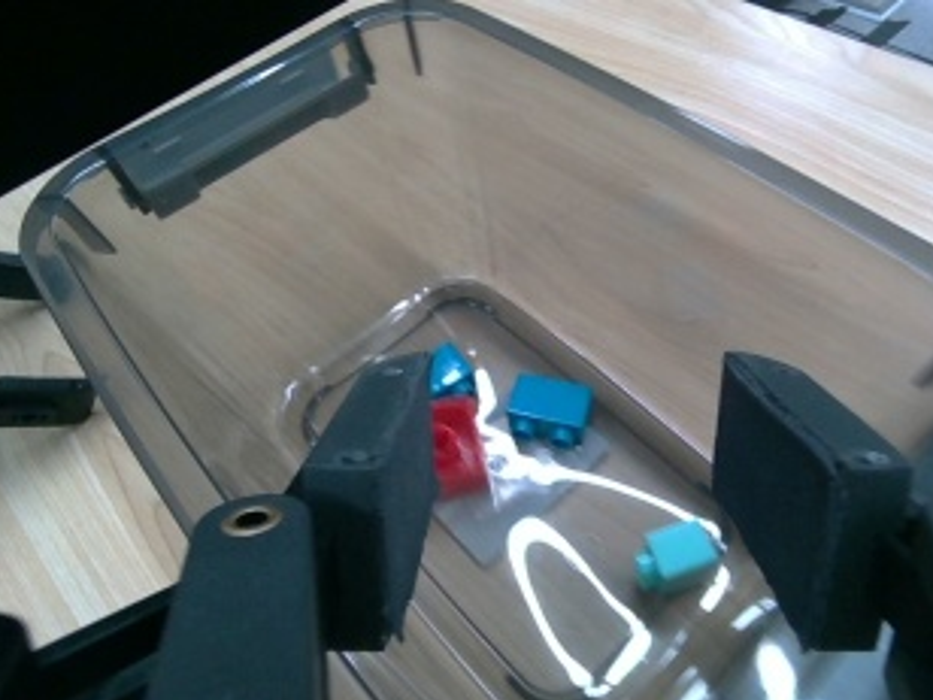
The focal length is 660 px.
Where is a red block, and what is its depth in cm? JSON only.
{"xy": [458, 446], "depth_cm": 25.1}
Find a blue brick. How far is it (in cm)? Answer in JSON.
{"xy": [549, 410], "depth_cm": 26.2}
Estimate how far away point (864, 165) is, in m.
0.35
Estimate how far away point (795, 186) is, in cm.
16.9
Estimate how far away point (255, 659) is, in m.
0.05
